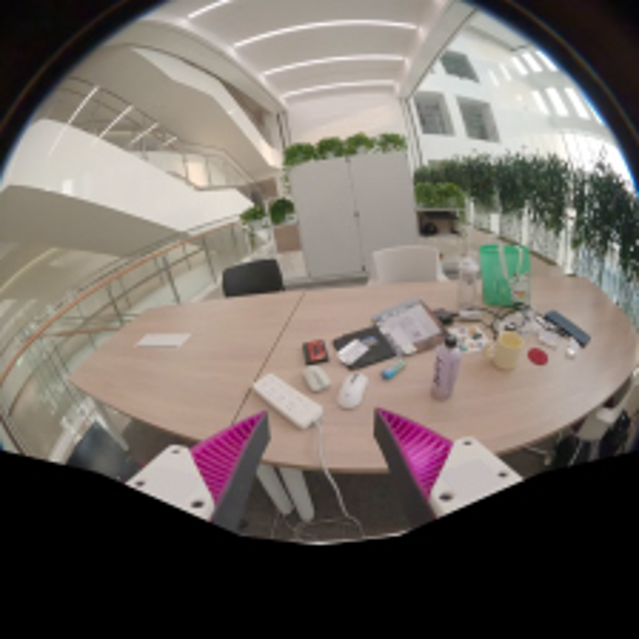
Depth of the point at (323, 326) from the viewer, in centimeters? 100.8 centimeters
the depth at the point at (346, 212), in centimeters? 301.4 centimeters
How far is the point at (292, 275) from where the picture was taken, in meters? 3.591 meters
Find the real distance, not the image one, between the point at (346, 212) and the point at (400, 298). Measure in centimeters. 227.1 centimeters
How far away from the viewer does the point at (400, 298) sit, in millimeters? 1132 millimeters
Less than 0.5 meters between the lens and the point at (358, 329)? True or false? False
